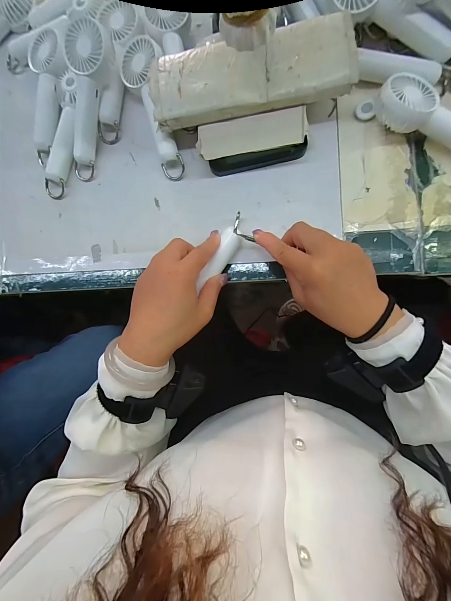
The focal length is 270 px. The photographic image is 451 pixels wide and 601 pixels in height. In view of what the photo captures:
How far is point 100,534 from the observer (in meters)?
0.179

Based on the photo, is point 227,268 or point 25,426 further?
point 25,426

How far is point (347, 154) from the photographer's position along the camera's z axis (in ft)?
1.035

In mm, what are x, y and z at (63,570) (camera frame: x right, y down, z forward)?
(-96, 161, 161)

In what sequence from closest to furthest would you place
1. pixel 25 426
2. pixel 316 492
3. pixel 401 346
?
pixel 316 492 → pixel 401 346 → pixel 25 426

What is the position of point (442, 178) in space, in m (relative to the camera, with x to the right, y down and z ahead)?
(0.239, -0.135, 0.298)

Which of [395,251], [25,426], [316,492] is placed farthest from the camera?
[25,426]

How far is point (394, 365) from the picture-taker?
0.832 feet

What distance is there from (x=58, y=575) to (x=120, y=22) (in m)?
0.539

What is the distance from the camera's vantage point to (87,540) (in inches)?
6.96

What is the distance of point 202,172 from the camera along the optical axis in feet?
1.111

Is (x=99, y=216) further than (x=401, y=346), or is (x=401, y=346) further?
(x=99, y=216)

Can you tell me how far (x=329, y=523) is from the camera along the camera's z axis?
0.601 ft

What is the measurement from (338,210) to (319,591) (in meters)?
0.323

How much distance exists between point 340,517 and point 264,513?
52 millimetres

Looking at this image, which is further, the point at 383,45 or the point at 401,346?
the point at 383,45

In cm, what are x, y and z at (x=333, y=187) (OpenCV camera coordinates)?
(12.7, -13.2, 31.7)

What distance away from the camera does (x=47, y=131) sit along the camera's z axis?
357 mm

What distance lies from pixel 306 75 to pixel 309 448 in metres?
0.354

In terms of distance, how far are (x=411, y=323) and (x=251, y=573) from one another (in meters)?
0.232

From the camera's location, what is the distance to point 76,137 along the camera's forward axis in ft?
1.117

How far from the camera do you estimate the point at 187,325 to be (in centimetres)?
25.5

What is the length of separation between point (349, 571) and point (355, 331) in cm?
17.0
